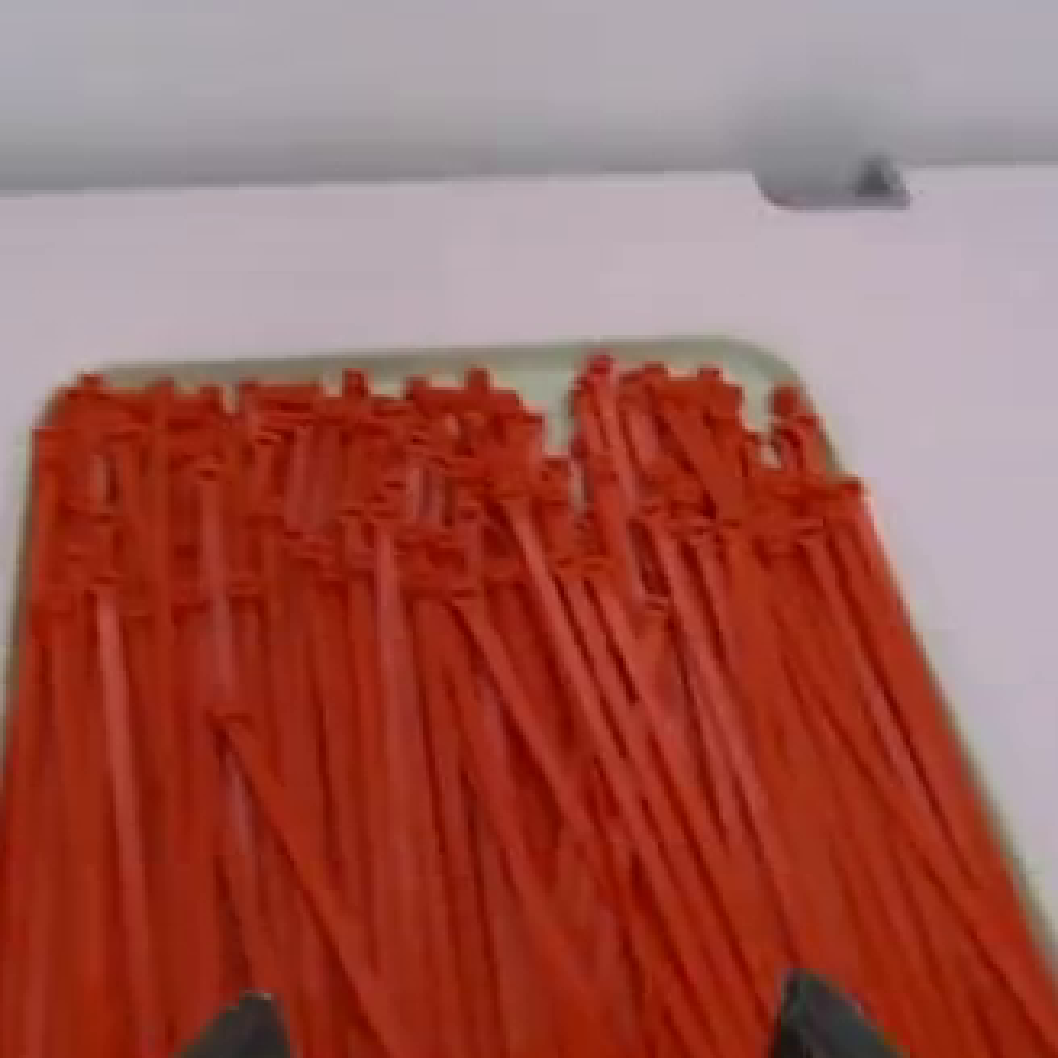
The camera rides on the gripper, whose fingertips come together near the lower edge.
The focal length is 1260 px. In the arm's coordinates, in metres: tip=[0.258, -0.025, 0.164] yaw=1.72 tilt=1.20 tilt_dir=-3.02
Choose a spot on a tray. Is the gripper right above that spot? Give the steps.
Tray: pixel (746, 359)
Going straight down, the gripper lands: below the picture
Error right in the picture ≈ 0.091 m
Error up in the picture ≈ 0.331 m
Picture right, in the arm's axes = (cos(yaw), sin(yaw)) = (cos(1.72), sin(1.72)) = (-0.149, 0.989)
Picture up, in the arm's axes = (-sin(yaw), cos(yaw)) = (-0.989, -0.149)
Move = error right · picture right + error up · picture up = 0.091 · (-0.149, 0.989) + 0.331 · (-0.989, -0.149) = (-0.341, 0.041) m
Goal = tip + move = (0.258, -0.025) + (-0.341, 0.041) = (-0.083, 0.016) m
Distance to move = √((-0.341)² + 0.041²) = 0.343 m
Lined up (within 0.02 m)? 0.343 ≥ 0.02, so no
